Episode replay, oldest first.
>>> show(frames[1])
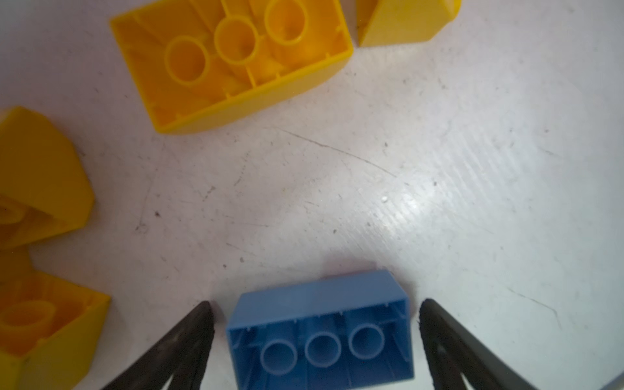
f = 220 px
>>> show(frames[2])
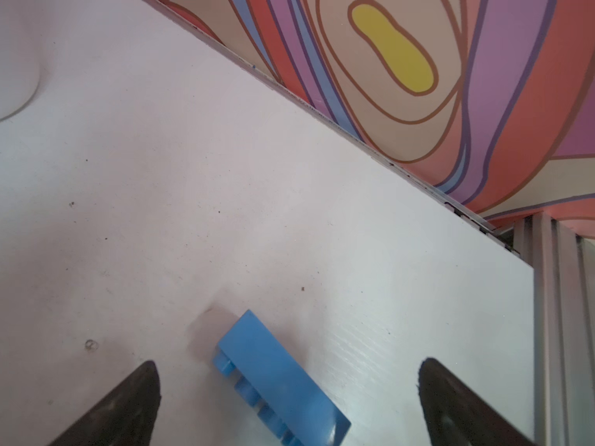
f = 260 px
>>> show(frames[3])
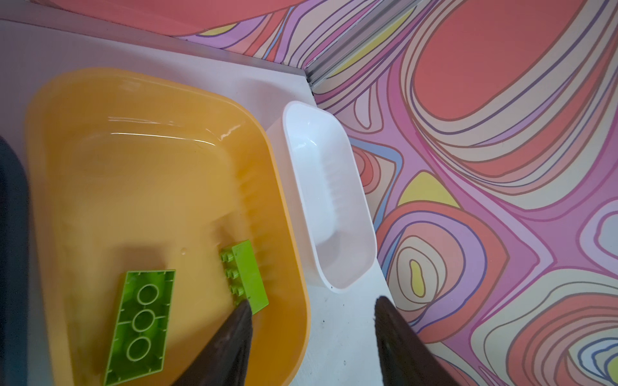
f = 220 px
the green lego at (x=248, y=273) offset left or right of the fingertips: Left 59 mm.
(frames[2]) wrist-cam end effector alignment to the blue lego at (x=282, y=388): Left 1 mm, down 18 mm.
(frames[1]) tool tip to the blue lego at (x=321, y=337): 11 mm.
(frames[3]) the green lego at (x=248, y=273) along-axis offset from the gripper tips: 94 mm.
